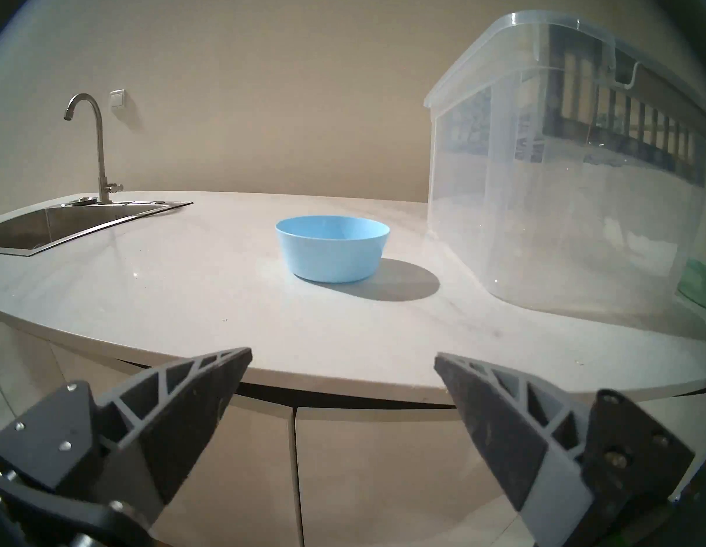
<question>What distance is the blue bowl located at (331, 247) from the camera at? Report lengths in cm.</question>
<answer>24.5</answer>
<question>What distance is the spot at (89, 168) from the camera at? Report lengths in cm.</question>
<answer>108.1</answer>
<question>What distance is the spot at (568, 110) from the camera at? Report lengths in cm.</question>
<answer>17.9</answer>
